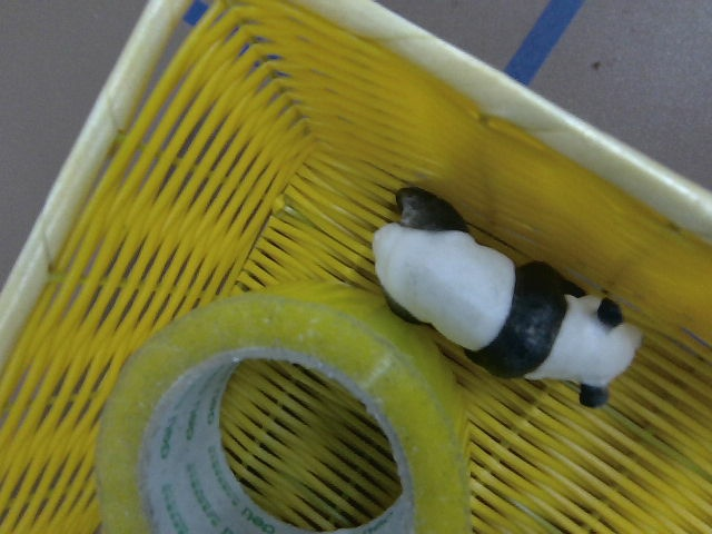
Give the depth of pixel (572, 199) relative to the camera. I need it in metres.

approximately 0.132 m

Camera-to-pixel (592, 289) range, in metres?

approximately 0.169 m

How far is pixel (5, 476) from me, looking through this camera, in metres?

approximately 0.170 m

Say the depth of pixel (492, 405). I need it in metres.

approximately 0.184 m

What's the camera depth reading for pixel (347, 384), in metres?

approximately 0.139 m

